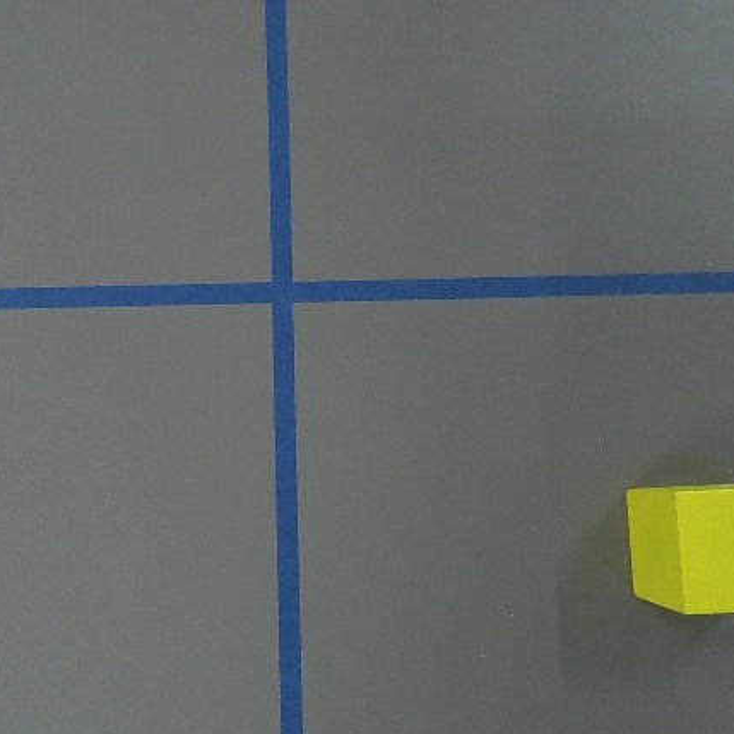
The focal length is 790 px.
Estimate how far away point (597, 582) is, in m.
0.368
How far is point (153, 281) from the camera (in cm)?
37.8
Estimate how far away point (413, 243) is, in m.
0.379
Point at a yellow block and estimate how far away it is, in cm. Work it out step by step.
Location: (717, 548)
Opposite edges: (713, 486), (720, 611)
Size in pixels = √((720 − 713)² + (611 − 486)²) = 125 px
Real size ≈ 5.0 cm
Distance from the camera = focal length × real size ÷ size in pixels = 790 × 5.0 ÷ 125 = 31.6 cm
